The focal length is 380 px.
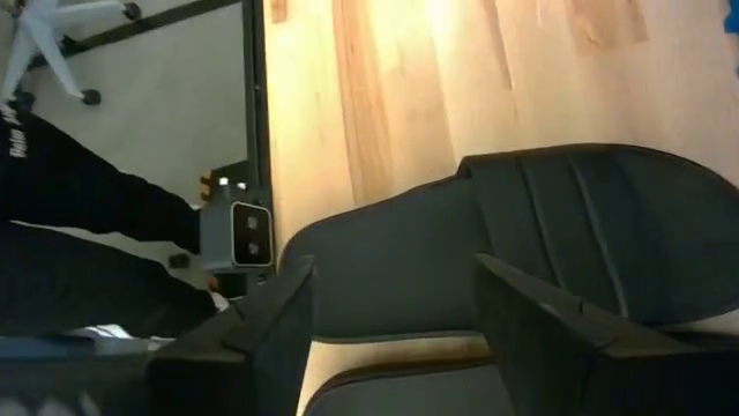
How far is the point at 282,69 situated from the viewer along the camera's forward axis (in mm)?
317

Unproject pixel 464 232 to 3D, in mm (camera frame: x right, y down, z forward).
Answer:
(56, 14, 218)

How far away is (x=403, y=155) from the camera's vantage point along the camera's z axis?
274 millimetres

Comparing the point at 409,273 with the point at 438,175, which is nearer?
the point at 409,273

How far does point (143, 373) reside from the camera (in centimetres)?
3.5

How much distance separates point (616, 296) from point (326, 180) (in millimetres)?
195

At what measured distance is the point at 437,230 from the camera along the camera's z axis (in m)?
0.224

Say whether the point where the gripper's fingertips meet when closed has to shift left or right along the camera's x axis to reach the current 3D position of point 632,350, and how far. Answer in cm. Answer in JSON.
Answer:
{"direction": "right", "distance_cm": 3.2}

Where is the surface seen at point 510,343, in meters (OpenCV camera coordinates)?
(0.033, 0.031, 0.087)

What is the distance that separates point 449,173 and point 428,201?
0.043m

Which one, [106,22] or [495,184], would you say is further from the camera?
[106,22]

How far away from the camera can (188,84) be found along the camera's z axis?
144.8 cm

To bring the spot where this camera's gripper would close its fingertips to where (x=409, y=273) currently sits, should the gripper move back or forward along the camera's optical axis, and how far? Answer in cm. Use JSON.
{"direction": "forward", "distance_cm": 11.7}

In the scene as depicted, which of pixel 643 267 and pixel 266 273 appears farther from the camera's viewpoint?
pixel 266 273

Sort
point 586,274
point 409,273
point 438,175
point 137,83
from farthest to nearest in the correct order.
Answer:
point 137,83 → point 438,175 → point 409,273 → point 586,274

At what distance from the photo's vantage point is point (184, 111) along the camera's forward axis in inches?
56.28

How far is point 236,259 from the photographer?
0.775 ft

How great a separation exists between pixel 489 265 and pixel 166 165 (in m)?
1.535

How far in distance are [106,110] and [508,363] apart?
1889 millimetres

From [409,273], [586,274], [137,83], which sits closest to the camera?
[586,274]

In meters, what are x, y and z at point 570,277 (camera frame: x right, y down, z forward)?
(0.097, 0.033, 0.178)

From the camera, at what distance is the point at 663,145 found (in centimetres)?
22.9

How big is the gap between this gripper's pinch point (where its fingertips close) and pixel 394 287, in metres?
0.122

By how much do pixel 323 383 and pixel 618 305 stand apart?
0.589ft

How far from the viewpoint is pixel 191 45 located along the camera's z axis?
1.482m

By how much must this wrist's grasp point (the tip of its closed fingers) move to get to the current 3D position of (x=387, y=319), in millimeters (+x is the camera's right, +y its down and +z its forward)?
(2, 47, 116)

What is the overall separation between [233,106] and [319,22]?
1160 millimetres
